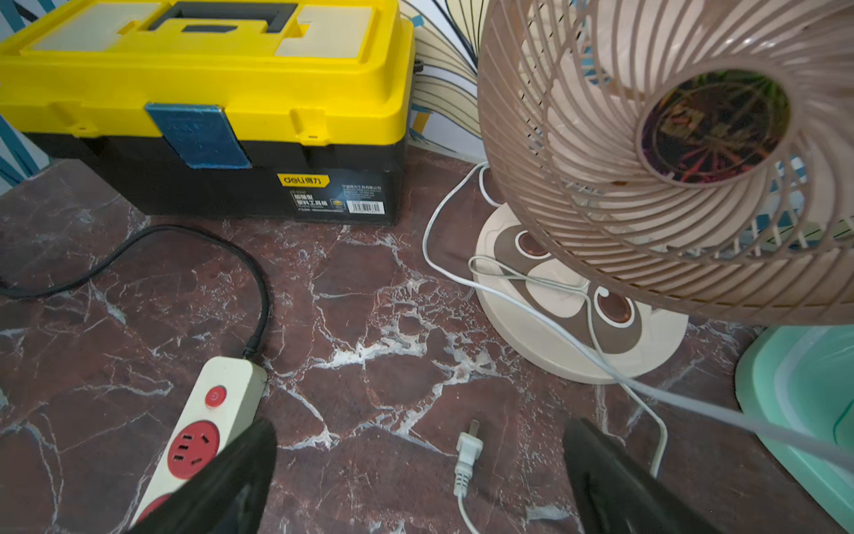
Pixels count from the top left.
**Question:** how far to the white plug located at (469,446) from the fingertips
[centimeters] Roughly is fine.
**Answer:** 17

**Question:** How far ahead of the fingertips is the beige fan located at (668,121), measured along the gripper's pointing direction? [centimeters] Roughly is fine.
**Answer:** 8

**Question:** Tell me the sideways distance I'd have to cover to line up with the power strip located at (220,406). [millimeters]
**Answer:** 167 to the left

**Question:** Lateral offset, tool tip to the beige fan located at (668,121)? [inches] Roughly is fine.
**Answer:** 4 to the right

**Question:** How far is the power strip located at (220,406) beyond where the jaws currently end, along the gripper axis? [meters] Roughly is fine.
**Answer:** 0.11

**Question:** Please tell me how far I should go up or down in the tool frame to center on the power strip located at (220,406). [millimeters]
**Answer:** 123 down

